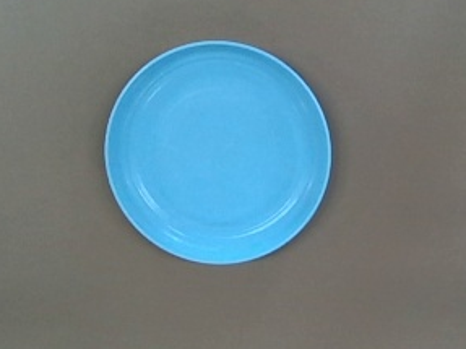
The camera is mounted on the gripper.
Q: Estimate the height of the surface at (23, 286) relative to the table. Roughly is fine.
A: 0.00 m.
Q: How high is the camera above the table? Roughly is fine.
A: 0.57 m.
